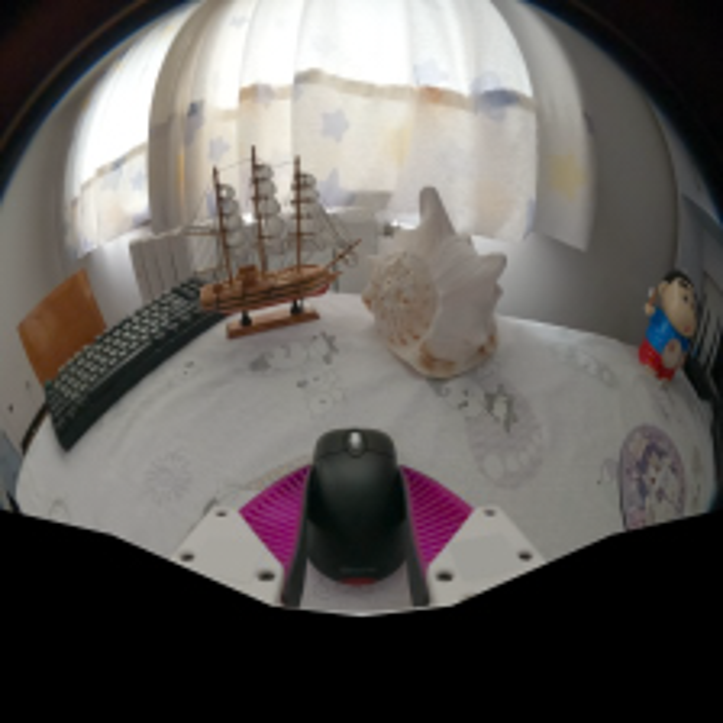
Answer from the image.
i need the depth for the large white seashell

28.4 centimeters

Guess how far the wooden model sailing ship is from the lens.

32.7 centimeters

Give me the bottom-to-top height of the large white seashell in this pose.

16.3 centimeters

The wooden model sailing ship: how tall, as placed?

20.0 centimeters

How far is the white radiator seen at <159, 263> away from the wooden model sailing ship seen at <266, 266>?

63.2 centimeters

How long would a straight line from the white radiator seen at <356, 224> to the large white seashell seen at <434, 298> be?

33.4 centimeters

